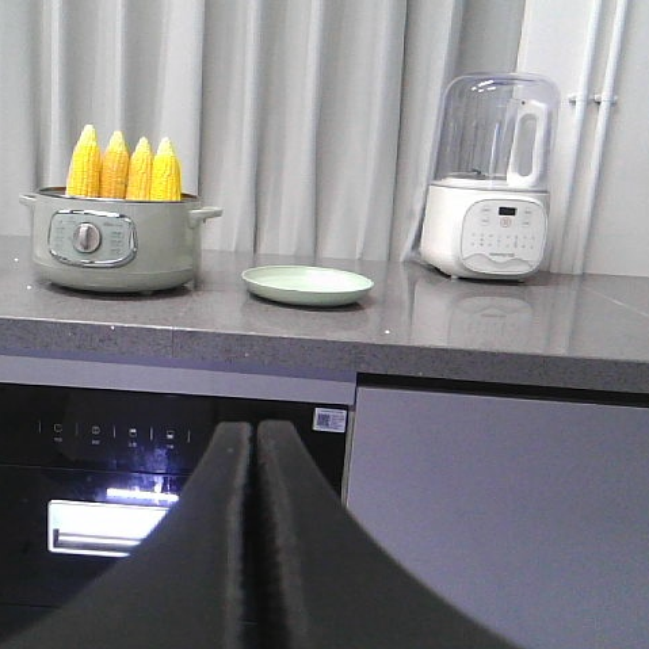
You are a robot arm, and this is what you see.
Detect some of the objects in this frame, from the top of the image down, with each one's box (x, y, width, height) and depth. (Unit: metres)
white blender: [420, 73, 138, 206]; 1.177 m
yellow corn cob: [66, 125, 34, 71]; 1.018 m
yellow corn cob: [99, 130, 31, 69]; 1.051 m
yellow corn cob: [126, 137, 27, 64]; 1.062 m
yellow corn cob: [150, 138, 32, 63]; 1.031 m
gray slow cooker: [20, 187, 202, 106]; 0.891 m
white plate: [241, 266, 133, 40]; 1.053 m

